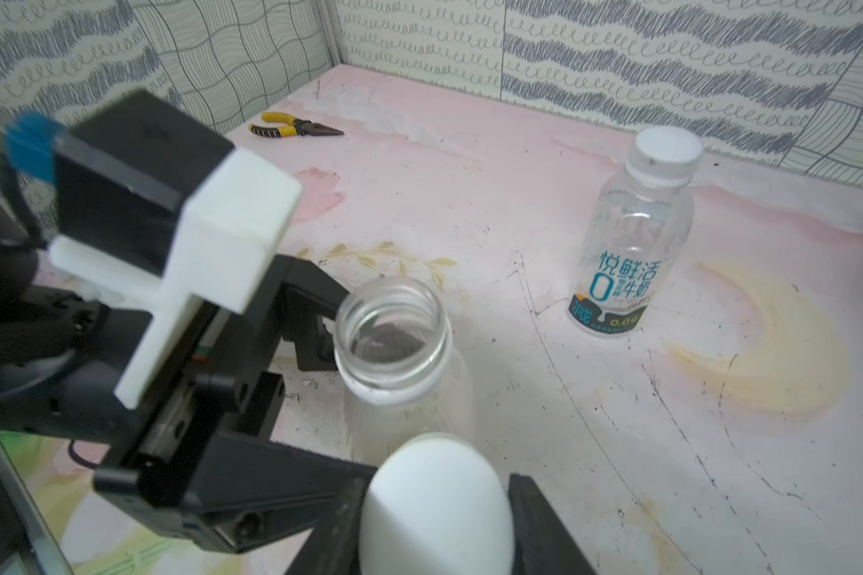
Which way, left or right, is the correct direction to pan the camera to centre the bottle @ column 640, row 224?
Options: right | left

right

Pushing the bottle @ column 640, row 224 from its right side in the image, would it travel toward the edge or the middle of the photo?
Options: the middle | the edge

the middle

